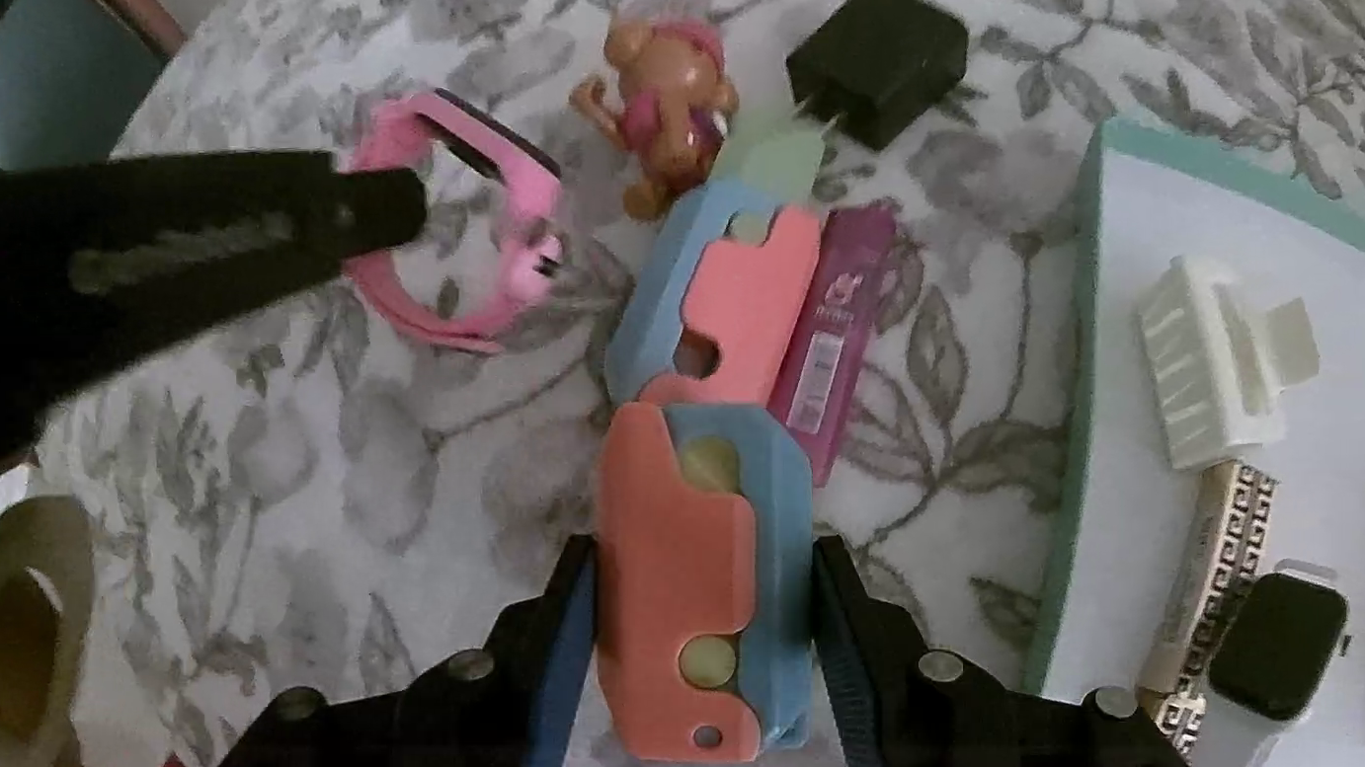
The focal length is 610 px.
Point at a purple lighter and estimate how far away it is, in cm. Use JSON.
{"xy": [835, 329], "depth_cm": 15.2}
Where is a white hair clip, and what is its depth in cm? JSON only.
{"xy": [1210, 368], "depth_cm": 10.4}
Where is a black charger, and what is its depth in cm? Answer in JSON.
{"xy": [879, 77], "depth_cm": 15.6}
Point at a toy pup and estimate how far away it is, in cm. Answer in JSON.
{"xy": [667, 112], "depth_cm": 15.5}
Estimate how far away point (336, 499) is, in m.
0.18
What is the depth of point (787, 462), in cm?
10.9
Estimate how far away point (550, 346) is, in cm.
18.0
